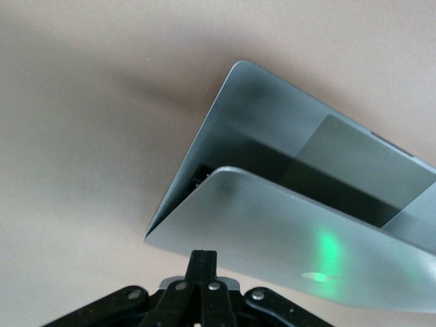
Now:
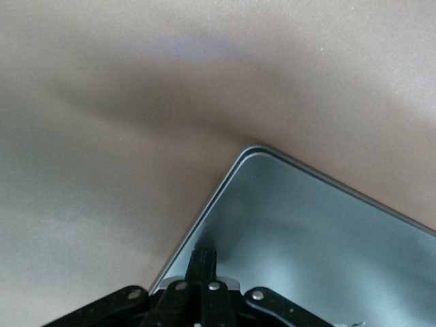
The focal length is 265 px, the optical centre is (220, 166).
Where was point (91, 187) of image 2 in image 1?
[125, 97]
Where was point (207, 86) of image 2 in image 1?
[207, 14]
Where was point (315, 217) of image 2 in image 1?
[288, 120]
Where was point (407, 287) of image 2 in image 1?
[364, 187]
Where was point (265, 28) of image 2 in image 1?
out of view
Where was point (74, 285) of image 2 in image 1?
[109, 187]
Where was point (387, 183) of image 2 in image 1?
[342, 93]
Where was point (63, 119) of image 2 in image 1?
[108, 42]
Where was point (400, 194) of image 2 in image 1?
[352, 102]
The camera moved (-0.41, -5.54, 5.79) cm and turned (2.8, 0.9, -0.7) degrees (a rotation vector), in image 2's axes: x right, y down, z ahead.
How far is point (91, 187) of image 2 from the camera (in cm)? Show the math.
Match in image 1: (125, 97)
Lens distortion: small
With the camera's turn undone = (125, 97) rotated by (-2.8, -0.9, 0.7) degrees = (122, 109)
Shift in y = 109 - 187 = -78 px
Pixels from centre = 109 - 166 = -57 px
Depth = (focal length * move down - pixels from centre * move ahead) / shift = (265 * (-5.54) - (-57) * 5.79) / (-78) = (-1468.1 - (-330.03)) / (-78) = -1138.07 / (-78) = 14.6 cm
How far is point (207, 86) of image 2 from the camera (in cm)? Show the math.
Match in image 1: (207, 14)
Lens distortion: small
With the camera's turn undone = (207, 14) rotated by (-2.8, -0.9, 0.7) degrees = (205, 30)
Shift in y = 30 - 86 = -56 px
Pixels from centre = 30 - 166 = -136 px
Depth = (focal length * move down - pixels from centre * move ahead) / shift = (265 * (-5.54) - (-136) * 5.79) / (-56) = (-1468.1 - (-787.44)) / (-56) = -680.66 / (-56) = 12.2 cm
